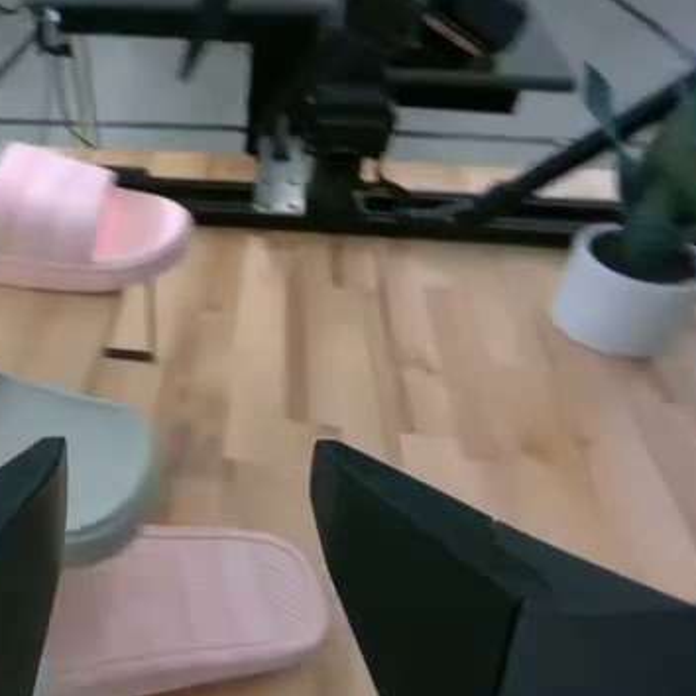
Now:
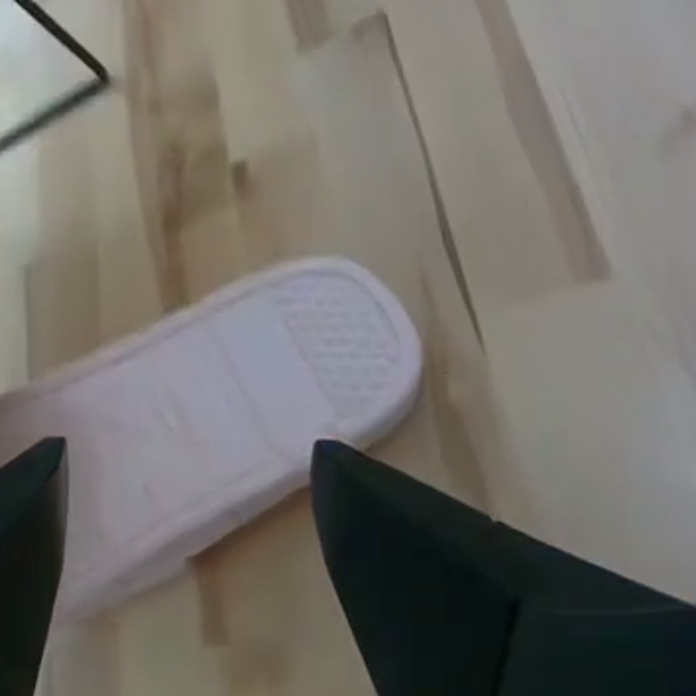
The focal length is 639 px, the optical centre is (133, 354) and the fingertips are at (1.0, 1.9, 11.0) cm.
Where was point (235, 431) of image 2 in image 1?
[212, 618]
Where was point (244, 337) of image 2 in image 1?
[232, 562]
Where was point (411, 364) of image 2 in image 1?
[321, 625]
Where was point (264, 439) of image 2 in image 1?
[228, 631]
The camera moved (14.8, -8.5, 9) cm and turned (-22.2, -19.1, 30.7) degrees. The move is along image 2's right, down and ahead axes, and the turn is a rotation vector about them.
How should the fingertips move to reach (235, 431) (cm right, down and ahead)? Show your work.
In image 1: (212, 618)
Lens distortion: small
Corrected for the turn = (212, 618) rotated by (22.2, 19.1, -30.7) degrees = (496, 242)
Shift in x = 496 - 235 = 261 px
Pixels from centre = 496 - 133 = 363 px
Depth = (focal length * move right - pixels from centre * move ahead) / shift = (639 * 14.8 - 363 * 9) / 261 = (9457.2 - 3267) / 261 = 6190.2 / 261 = 23.7 cm
Right of the camera = (x - centre x) * depth / focal length = (235 - 133) * 23.7 / 639 = 3.8 cm
Down from the camera = (y - centre y) * depth / focal length = (431 - 354) * 23.7 / 639 = 2.9 cm
Offset = (right, down, depth) - fingertips = (3.8, 2.9, 23.7) - (1.0, 1.9, 11.0) = (2.8, 1.0, 12.7) cm
Is that point where the fingertips would close? no
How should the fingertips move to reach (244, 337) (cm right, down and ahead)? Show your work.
In image 1: (232, 562)
Lens distortion: small
Corrected for the turn = (232, 562) rotated by (22.2, 19.1, -30.7) degrees = (494, 179)
Shift in x = 494 - 244 = 250 px
Pixels from centre = 494 - 133 = 361 px
Depth = (focal length * move right - pixels from centre * move ahead) / shift = (639 * 14.8 - 361 * 9) / 250 = (9457.2 - 3249) / 250 = 6208.2 / 250 = 24.8 cm
Right of the camera = (x - centre x) * depth / focal length = (244 - 133) * 24.8 / 639 = 4.3 cm
Down from the camera = (y - centre y) * depth / focal length = (337 - 354) * 24.8 / 639 = -0.7 cm
Offset = (right, down, depth) - fingertips = (4.3, -0.7, 24.8) - (1.0, 1.9, 11.0) = (3.3, -2.6, 13.8) cm
Is that point where the fingertips would close? no
